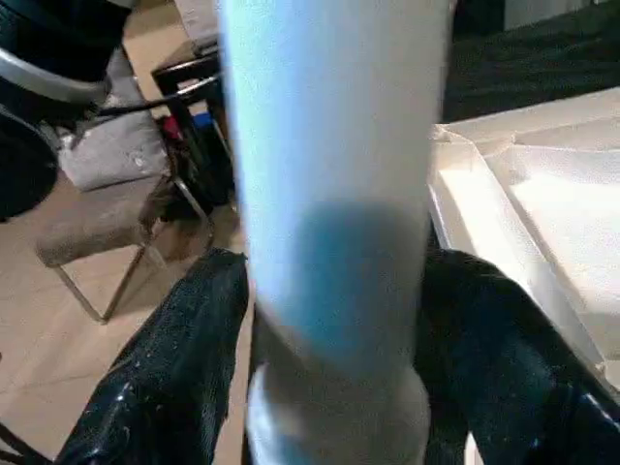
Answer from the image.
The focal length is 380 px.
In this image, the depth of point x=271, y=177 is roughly 70 mm.
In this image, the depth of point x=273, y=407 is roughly 93 mm.
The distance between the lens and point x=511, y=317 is 70 mm.
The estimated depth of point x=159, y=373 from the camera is 61 mm.
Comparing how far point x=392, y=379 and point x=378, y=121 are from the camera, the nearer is point x=378, y=121.
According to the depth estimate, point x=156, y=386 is 59 mm from the camera.
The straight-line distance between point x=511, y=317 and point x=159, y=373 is 62 mm.
